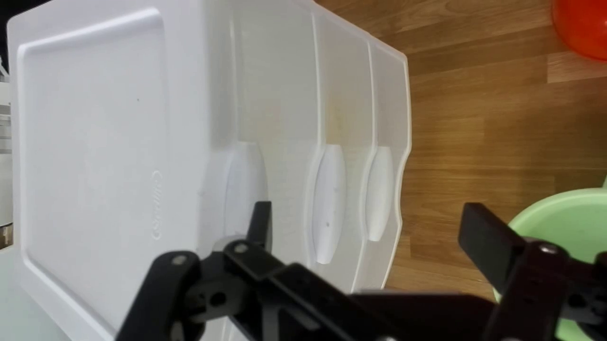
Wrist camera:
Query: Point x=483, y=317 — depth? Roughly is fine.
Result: 9cm
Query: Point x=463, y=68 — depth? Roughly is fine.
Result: 38cm
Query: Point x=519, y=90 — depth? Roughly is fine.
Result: 34cm
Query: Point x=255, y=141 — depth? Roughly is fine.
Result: 19cm
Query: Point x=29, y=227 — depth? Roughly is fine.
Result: 37cm
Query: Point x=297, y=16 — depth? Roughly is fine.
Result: 22cm
